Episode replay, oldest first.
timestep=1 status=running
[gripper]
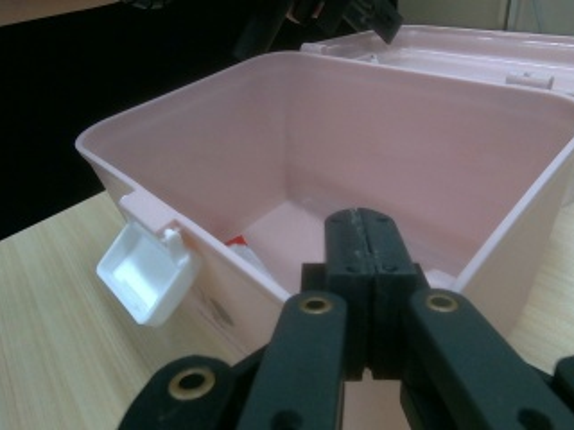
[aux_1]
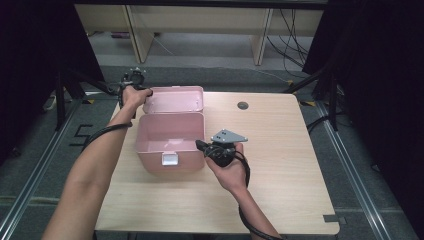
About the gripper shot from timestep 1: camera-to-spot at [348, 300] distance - 0.079 m
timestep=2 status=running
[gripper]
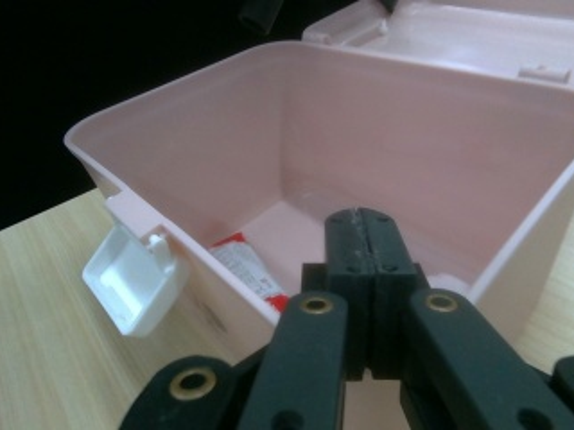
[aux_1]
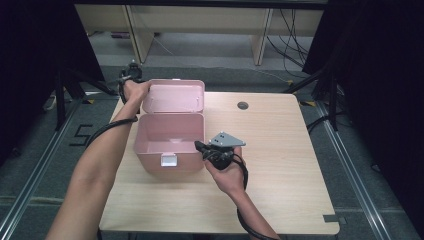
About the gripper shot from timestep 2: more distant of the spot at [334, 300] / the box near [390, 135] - the box near [390, 135]
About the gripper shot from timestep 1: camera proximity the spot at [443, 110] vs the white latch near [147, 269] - the white latch near [147, 269]
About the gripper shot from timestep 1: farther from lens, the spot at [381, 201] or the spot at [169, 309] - the spot at [381, 201]
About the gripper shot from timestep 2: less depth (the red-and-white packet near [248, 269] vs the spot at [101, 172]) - the spot at [101, 172]
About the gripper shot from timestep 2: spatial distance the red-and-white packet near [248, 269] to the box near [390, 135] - 0.132 m
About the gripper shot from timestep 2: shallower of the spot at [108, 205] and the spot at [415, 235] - the spot at [108, 205]
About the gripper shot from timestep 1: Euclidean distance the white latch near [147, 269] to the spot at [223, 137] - 0.146 m
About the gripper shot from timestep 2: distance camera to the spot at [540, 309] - 0.225 m
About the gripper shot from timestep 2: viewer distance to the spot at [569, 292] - 0.230 m
